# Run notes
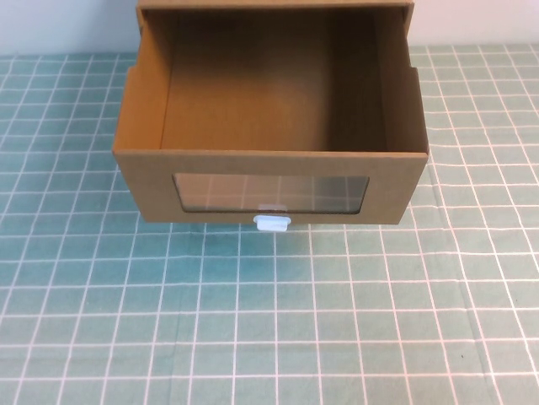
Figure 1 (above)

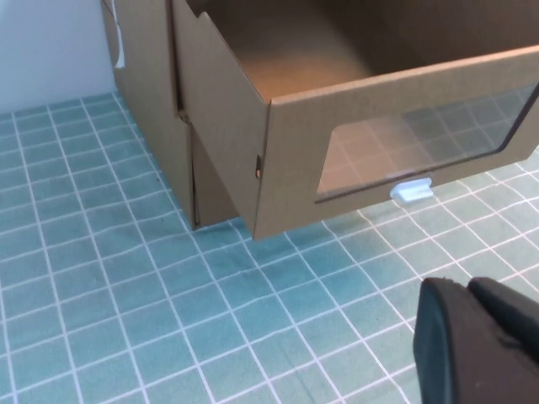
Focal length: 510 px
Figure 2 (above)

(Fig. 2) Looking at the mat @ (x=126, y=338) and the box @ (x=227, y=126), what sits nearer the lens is the box.
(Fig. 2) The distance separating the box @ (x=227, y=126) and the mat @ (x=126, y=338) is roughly 21.4 cm.
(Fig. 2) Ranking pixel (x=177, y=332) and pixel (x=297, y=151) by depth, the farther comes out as pixel (x=177, y=332).
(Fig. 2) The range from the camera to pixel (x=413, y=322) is 46.3 cm.
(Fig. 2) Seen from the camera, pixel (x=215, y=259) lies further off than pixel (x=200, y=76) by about 13.6 cm.
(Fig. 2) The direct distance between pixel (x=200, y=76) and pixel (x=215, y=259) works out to 20.1 cm.
